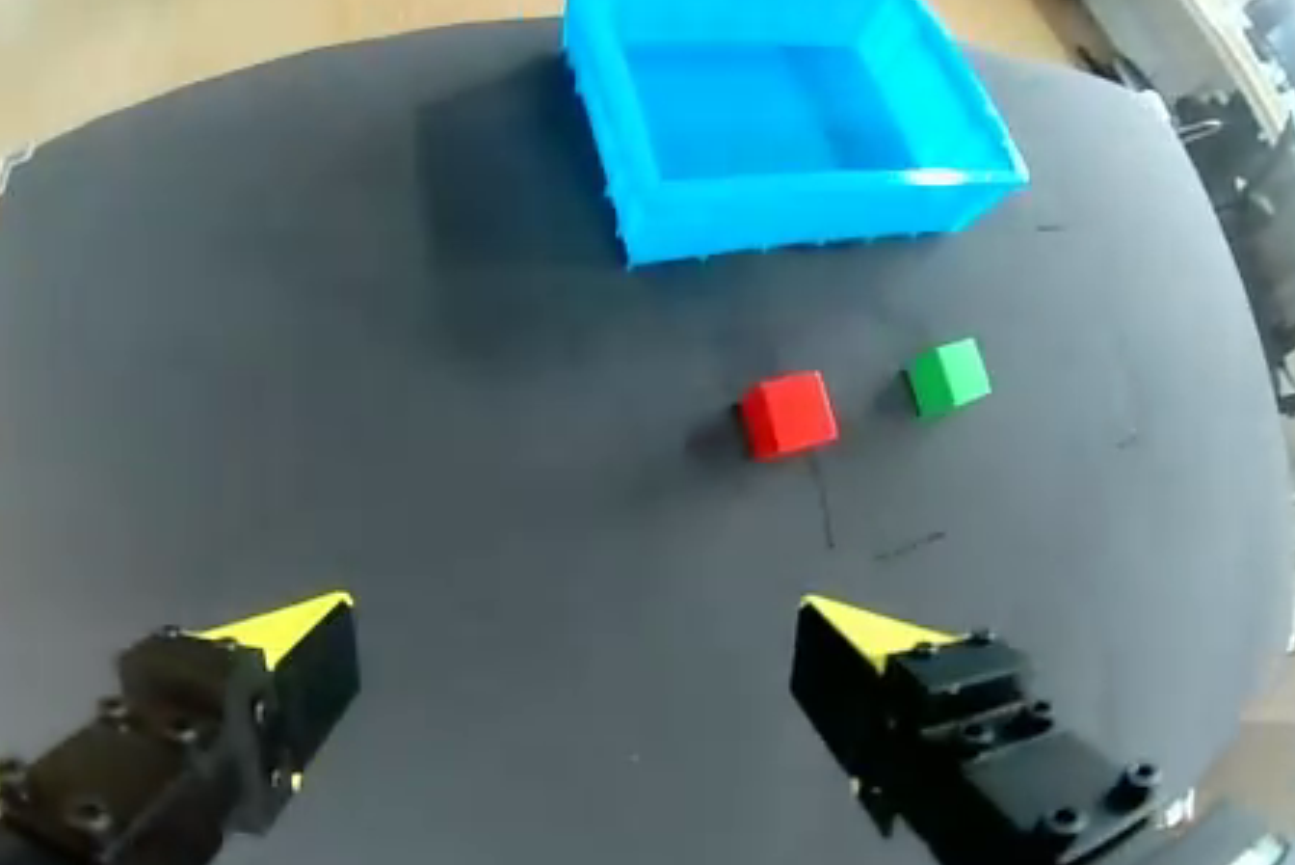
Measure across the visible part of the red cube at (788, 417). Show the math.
Actual span ≈ 3.3 cm
Opposite edges: (778, 377), (797, 453)
Span in pixels = √((797 - 778)² + (453 - 377)²) = 78 px
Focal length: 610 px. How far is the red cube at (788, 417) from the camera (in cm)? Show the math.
Distance from the camera = focal length · actual span / span in pixels = 610 · 3.3 / 78 = 25.8 cm
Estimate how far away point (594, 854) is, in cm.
21.1
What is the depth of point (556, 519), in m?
0.253
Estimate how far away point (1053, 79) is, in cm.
38.7
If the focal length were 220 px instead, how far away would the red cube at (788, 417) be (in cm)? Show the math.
Distance from the camera = focal length · actual span / span in pixels = 220 · 3.3 / 78 = 9.3 cm
